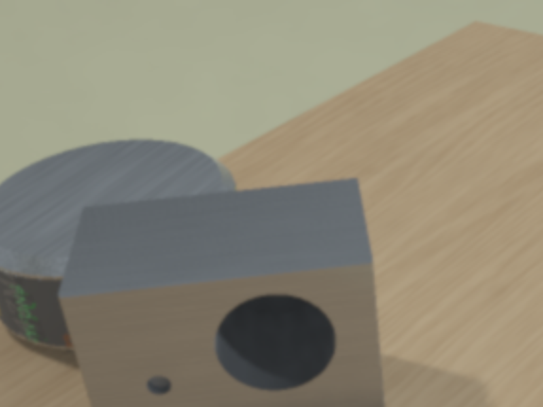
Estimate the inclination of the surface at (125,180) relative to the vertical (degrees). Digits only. 90
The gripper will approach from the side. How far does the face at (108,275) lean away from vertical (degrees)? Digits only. 90
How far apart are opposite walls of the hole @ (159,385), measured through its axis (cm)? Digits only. 0.6
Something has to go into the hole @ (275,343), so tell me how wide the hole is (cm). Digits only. 3.0
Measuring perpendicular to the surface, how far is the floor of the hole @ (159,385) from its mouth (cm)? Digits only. 0.3
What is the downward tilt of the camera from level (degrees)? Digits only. 29
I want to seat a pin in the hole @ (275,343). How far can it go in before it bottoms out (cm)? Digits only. 3.3
